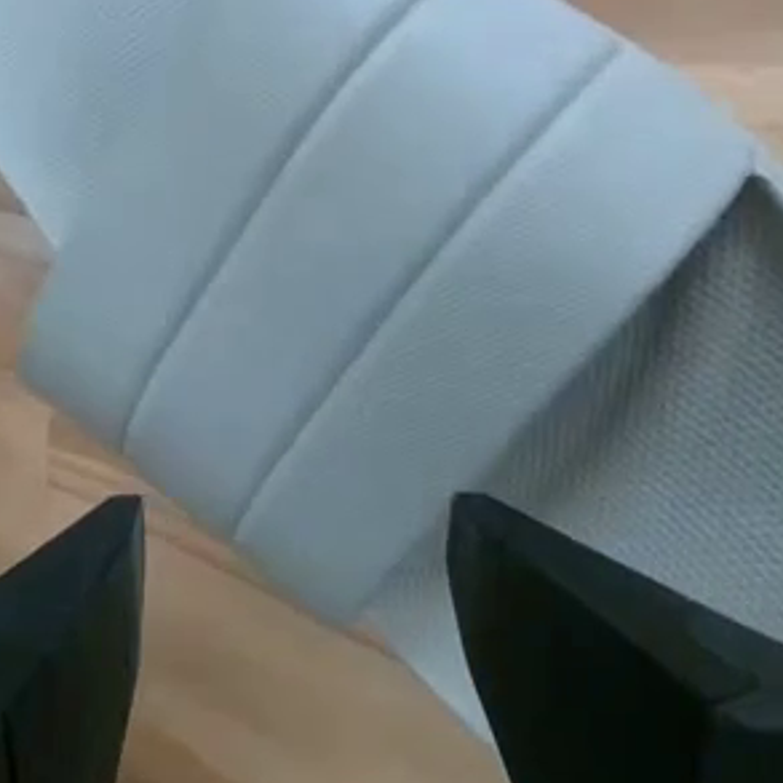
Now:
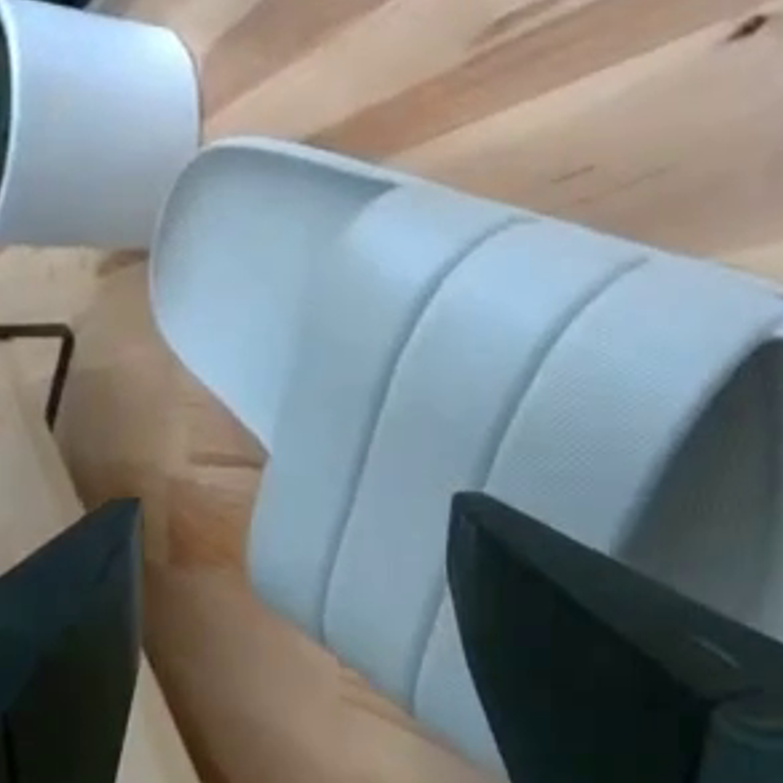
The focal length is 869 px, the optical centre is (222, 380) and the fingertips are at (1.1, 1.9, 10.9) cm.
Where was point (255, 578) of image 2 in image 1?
[29, 370]
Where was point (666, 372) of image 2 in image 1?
[660, 200]
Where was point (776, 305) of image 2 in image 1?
[747, 139]
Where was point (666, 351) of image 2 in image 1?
[658, 176]
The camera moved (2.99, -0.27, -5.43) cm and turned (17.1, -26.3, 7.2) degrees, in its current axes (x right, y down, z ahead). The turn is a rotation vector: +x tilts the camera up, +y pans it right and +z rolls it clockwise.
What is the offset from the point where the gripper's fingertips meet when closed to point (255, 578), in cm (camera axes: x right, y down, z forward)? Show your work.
In image 1: (29, 370)
Lens distortion: small
Corrected for the turn = (29, 370) rotated by (-17.1, 26.3, -7.2) degrees = (456, 641)
Disparity in x = 456 - 255 = 201 px
Pixels from centre = 456 - 222 = 234 px
Depth = (focal length * move right - pixels from centre * move ahead) / disparity = (869 * 2.99 - 234 * (-5.43)) / 201 = (2598.31 - (-1270.62)) / 201 = 3868.93 / 201 = 19.2 cm
Right of the camera = (x - centre x) * depth / focal length = (255 - 222) * 19.2 / 869 = 0.7 cm
Down from the camera = (y - centre y) * depth / focal length = (578 - 380) * 19.2 / 869 = 4.4 cm
Offset = (right, down, depth) - fingertips = (0.7, 4.4, 19.2) - (1.1, 1.9, 10.9) = (-0.4, 2.5, 8.3) cm
Is that point where the fingertips would close? no
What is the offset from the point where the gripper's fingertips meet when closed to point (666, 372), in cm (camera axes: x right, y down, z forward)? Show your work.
In image 1: (660, 200)
Lens distortion: small
Corrected for the turn = (660, 200) rotated by (-17.1, 26.3, -7.2) degrees = (1315, 337)
Disparity in x = 1315 - 666 = 649 px
Pixels from centre = 1315 - 222 = 1093 px
Depth = (focal length * move right - pixels from centre * move ahead) / disparity = (869 * 2.99 - 1093 * (-5.43)) / 649 = (2598.31 - (-5934.99)) / 649 = 8533.3 / 649 = 13.1 cm
Right of the camera = (x - centre x) * depth / focal length = (666 - 222) * 13.1 / 869 = 6.7 cm
Down from the camera = (y - centre y) * depth / focal length = (372 - 380) * 13.1 / 869 = -0.1 cm
Offset = (right, down, depth) - fingertips = (6.7, -0.1, 13.1) - (1.1, 1.9, 10.9) = (5.6, -2.0, 2.2) cm
Is that point where the fingertips would close? no
